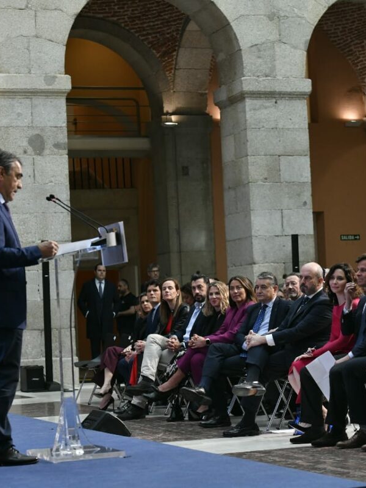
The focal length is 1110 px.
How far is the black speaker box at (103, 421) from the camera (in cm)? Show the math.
Edge pixels: (81, 423), (131, 433)
Physical size: about 34.4 cm
Size in pixels = sqrt((131 - 81)^2 + (433 - 423)^2) = 51 px
Depth = focal length * physical size / size in pixels = 1110 * 34.4 / 51 = 748.7 cm
